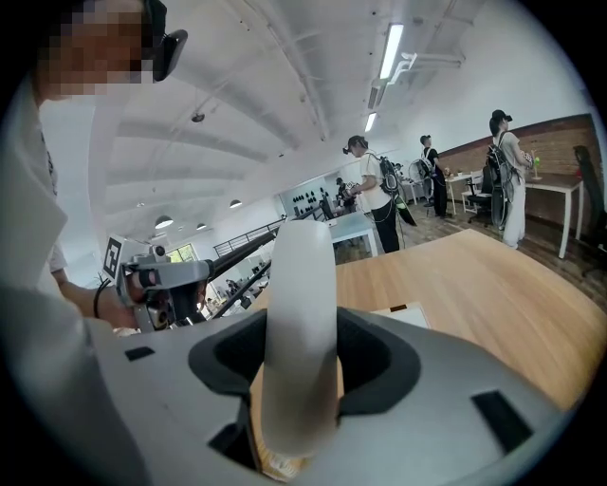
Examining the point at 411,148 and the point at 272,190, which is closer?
the point at 411,148

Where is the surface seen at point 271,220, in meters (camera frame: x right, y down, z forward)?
(-1.423, -0.964, 6.458)

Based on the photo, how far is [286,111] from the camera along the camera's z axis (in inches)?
115.27

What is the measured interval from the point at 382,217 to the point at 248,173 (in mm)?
6612

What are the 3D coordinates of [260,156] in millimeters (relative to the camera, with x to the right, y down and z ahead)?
(-1737, -3512, 5249)

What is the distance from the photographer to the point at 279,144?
478.3 centimetres

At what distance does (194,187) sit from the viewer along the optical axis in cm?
474.6

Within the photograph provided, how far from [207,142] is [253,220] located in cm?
386.5

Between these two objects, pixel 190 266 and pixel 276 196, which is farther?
pixel 276 196

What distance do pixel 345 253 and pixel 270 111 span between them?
3793 millimetres

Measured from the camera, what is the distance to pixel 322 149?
17.178 feet

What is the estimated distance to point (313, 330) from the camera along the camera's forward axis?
0.231ft

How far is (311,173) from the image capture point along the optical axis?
576.8 centimetres

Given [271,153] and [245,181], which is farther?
[245,181]

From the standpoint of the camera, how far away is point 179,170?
345.3 centimetres

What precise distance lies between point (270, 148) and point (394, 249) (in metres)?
5.489

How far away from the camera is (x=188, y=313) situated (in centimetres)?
17.2

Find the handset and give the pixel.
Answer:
[298, 312]
